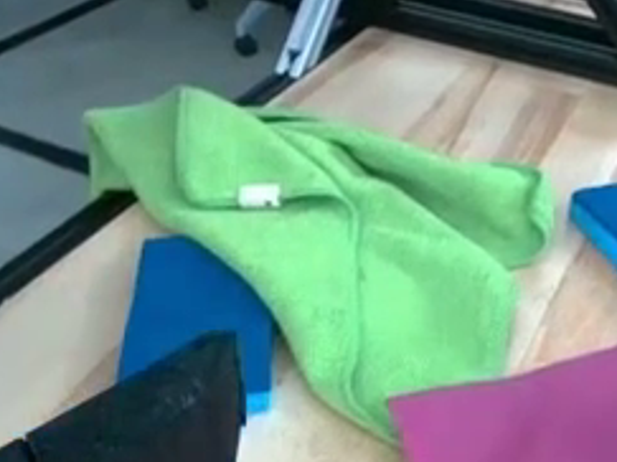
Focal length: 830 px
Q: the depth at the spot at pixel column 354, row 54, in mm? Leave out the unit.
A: 631
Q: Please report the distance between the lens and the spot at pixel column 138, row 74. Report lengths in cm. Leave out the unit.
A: 240.1
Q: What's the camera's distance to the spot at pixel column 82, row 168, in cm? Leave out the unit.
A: 201.9
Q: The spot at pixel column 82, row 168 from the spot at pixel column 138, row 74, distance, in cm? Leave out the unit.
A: 48.3
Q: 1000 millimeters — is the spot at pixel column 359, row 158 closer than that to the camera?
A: Yes
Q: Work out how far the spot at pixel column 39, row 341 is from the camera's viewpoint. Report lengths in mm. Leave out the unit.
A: 389
